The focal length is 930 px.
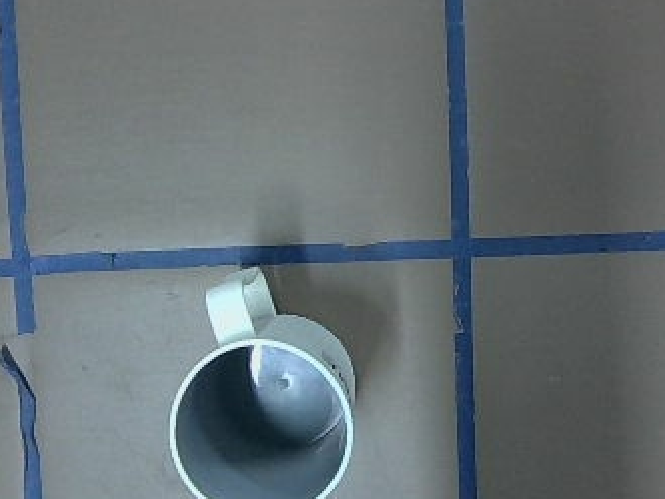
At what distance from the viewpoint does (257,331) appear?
443mm

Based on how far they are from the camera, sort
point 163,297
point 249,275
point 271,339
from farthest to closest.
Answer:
point 163,297 > point 249,275 > point 271,339

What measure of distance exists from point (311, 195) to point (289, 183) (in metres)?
0.01

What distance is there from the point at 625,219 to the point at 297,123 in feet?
0.60

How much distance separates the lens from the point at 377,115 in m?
0.49

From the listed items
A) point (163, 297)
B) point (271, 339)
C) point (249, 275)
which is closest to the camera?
point (271, 339)

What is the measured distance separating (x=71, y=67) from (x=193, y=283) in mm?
133

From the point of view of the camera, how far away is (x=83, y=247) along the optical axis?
0.51 metres

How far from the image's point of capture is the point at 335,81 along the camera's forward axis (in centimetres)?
49.5

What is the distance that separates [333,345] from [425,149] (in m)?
0.12

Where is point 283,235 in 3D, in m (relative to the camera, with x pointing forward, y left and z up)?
(0.505, 0.026, 0.008)

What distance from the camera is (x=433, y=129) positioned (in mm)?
494

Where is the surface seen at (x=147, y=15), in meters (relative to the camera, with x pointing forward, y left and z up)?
(0.497, 0.099, 0.125)

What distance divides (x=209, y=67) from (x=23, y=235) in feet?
0.45

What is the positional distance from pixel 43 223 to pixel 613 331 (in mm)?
315

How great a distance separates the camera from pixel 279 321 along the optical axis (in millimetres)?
478

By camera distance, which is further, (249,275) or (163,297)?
(163,297)

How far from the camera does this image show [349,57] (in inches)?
19.41

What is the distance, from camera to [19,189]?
509 millimetres

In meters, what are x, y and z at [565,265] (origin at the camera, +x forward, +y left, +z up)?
(0.497, -0.126, -0.009)

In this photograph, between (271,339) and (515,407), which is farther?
(515,407)

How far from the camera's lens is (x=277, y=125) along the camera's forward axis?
19.64 inches

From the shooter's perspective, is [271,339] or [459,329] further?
[459,329]
